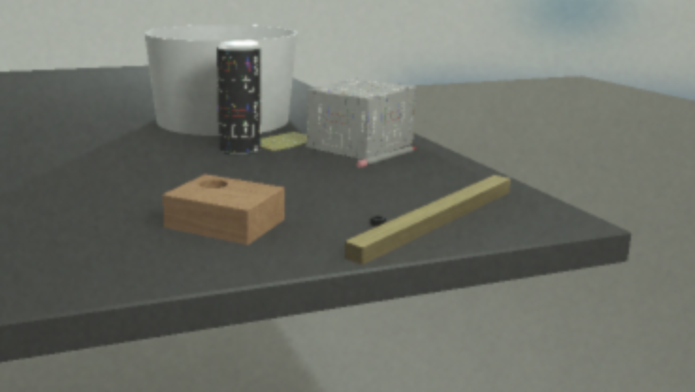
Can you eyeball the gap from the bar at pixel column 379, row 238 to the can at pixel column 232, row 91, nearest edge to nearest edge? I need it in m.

0.27 m

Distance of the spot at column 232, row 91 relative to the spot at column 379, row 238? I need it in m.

0.33 m

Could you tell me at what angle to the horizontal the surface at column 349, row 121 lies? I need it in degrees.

90 deg

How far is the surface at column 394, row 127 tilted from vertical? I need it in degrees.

0 deg

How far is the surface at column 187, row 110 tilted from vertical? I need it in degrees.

6 deg

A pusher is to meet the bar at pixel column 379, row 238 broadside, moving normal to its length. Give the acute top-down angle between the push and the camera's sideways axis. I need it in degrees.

37 deg

